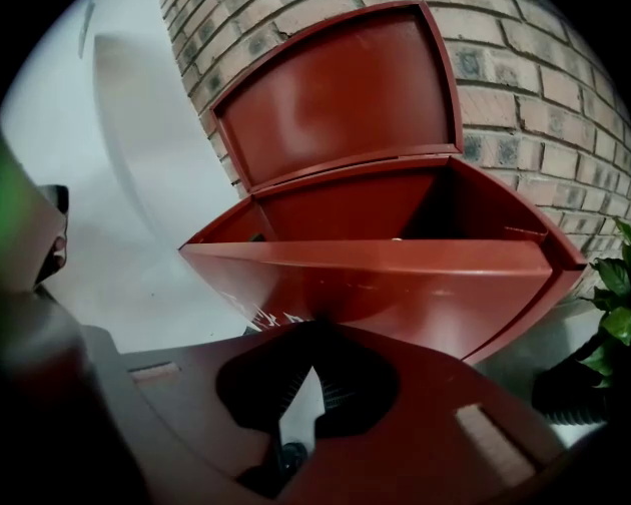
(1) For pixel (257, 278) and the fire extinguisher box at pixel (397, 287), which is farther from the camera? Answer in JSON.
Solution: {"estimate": "pixel (257, 278)"}
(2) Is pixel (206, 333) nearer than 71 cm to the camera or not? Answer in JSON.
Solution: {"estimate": true}
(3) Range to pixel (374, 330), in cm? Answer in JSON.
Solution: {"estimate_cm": 9.0}
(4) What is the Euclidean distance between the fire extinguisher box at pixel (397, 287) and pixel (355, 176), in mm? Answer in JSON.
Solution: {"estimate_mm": 177}
